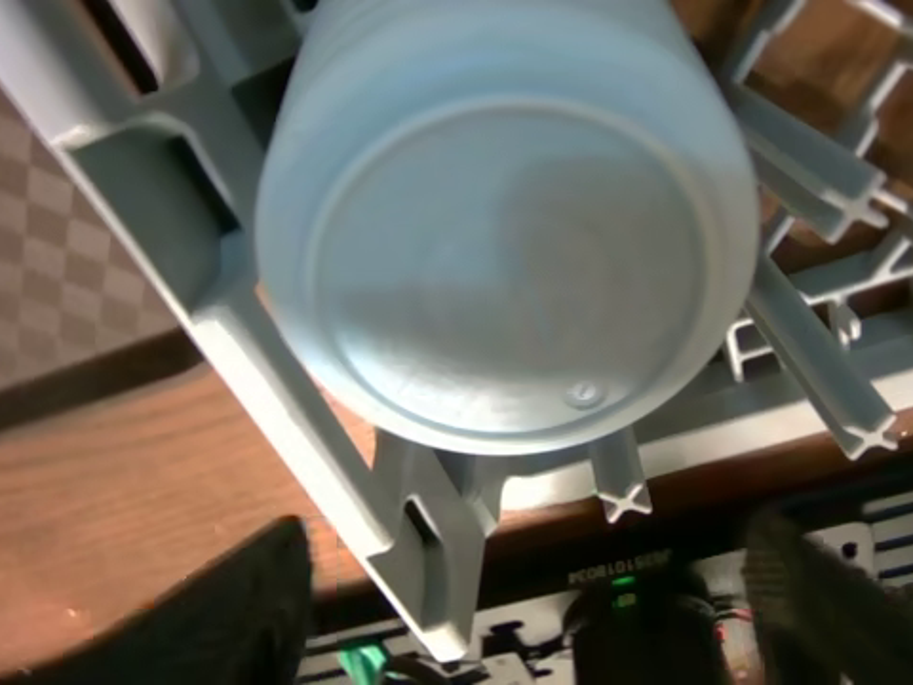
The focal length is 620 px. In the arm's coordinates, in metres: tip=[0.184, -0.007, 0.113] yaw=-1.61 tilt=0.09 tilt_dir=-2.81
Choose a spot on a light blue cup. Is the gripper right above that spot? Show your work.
Light blue cup: at (510, 210)
Spot straight below the gripper: (503, 256)
Gap right in the picture ~ 0.000 m
Gap up in the picture ~ 0.056 m
Picture right, in the arm's axes = (cos(yaw), sin(yaw)) = (cos(-1.61), sin(-1.61)) = (-0.039, -0.999)
Picture up, in the arm's axes = (-sin(yaw), cos(yaw)) = (0.999, -0.039)
Move = gap right * picture right + gap up * picture up = 0.000 * (-0.039, -0.999) + 0.056 * (0.999, -0.039) = (0.056, -0.002) m
Target = tip + move = (0.184, -0.007) + (0.056, -0.002) = (0.240, -0.009) m
Distance to move = sqrt(0.056**2 + (-0.002)**2) = 0.056 m
Lined up (within 0.02 m)? 0.056 >= 0.02, so no
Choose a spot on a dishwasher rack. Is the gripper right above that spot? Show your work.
Dishwasher rack: at (158, 210)
Spot straight below the gripper: (503, 256)
Gap right in the picture ~ -0.059 m
Gap up in the picture ~ 0.045 m
Picture right, in the arm's axes = (cos(yaw), sin(yaw)) = (cos(-1.61), sin(-1.61)) = (-0.039, -0.999)
Picture up, in the arm's axes = (-sin(yaw), cos(yaw)) = (0.999, -0.039)
Move = gap right * picture right + gap up * picture up = -0.059 * (-0.039, -0.999) + 0.045 * (0.999, -0.039) = (0.047, 0.057) m
Target = tip + move = (0.184, -0.007) + (0.047, 0.057) = (0.231, 0.050) m
Distance to move = sqrt(0.047**2 + 0.057**2) = 0.074 m
Lined up (within 0.02 m)? 0.074 >= 0.02, so no
